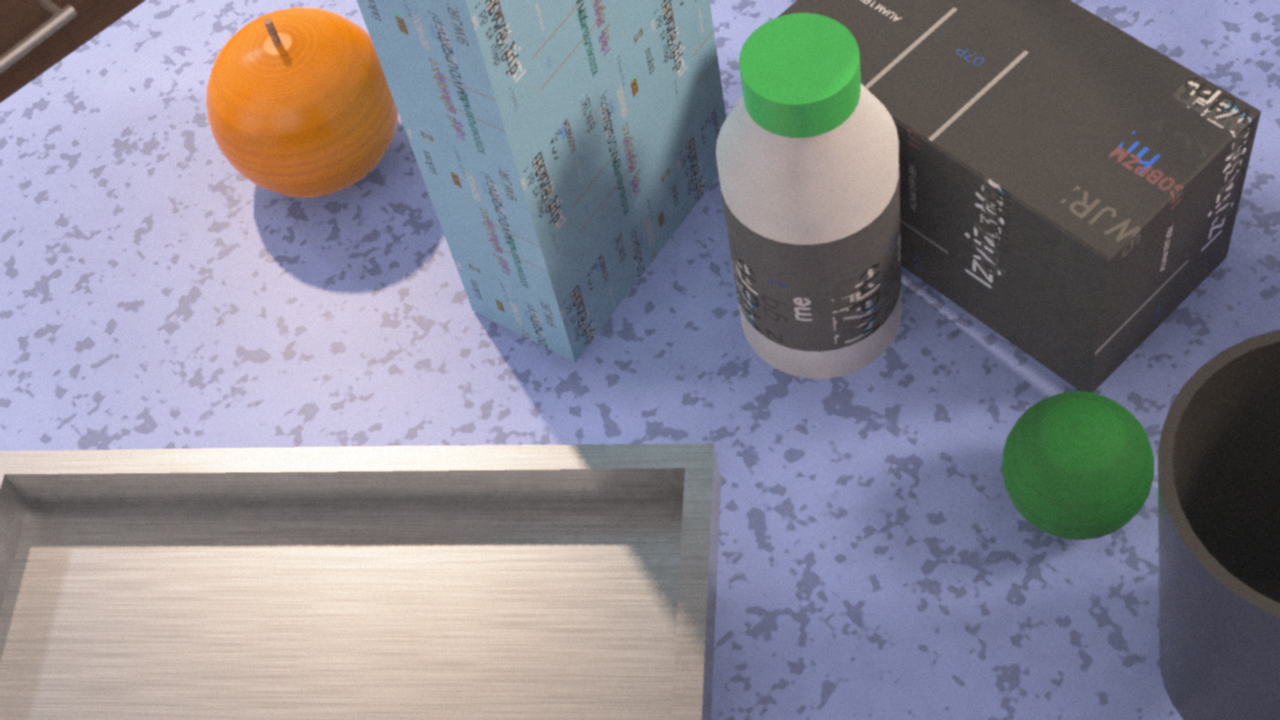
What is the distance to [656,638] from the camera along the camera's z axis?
1.637ft

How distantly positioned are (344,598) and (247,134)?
5.85 inches

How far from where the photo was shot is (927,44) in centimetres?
51.3

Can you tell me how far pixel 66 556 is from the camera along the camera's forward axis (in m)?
0.537

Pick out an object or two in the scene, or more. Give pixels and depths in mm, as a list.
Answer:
- ball (1078,465): 472 mm

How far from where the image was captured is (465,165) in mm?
490

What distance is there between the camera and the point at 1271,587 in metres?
0.483

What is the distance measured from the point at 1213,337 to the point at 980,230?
0.266 feet

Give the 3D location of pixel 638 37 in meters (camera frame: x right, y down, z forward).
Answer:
(0.000, -0.088, 0.500)

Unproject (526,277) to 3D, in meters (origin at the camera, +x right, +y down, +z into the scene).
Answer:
(-0.032, -0.024, 0.524)

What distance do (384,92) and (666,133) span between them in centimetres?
9.6

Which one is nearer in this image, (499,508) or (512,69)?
(512,69)

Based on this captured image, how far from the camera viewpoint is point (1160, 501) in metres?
0.397

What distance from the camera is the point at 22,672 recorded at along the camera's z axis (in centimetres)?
51.9

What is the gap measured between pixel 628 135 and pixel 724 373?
3.06 inches

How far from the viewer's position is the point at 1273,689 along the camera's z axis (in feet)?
1.348

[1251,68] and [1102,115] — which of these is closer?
[1102,115]

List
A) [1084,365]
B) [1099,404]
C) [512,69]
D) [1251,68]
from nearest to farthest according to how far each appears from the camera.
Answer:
[512,69] → [1099,404] → [1084,365] → [1251,68]
